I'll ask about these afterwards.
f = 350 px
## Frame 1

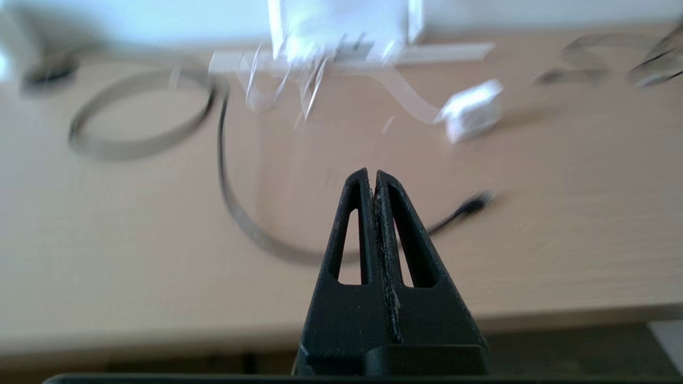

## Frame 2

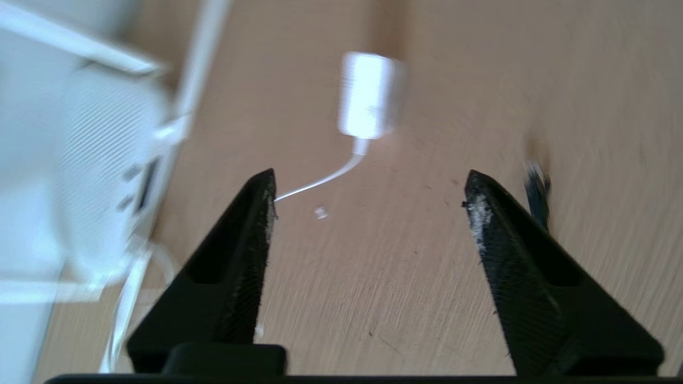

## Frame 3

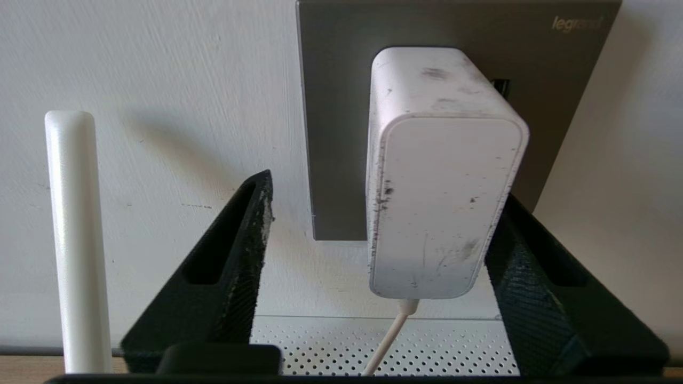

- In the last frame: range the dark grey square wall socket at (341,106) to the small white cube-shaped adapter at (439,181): 49 mm
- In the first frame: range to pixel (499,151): 414 mm
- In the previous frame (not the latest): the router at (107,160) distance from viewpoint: 358 mm
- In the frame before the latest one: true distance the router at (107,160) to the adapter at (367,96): 279 mm
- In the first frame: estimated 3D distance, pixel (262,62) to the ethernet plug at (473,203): 410 mm
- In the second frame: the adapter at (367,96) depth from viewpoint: 267 mm
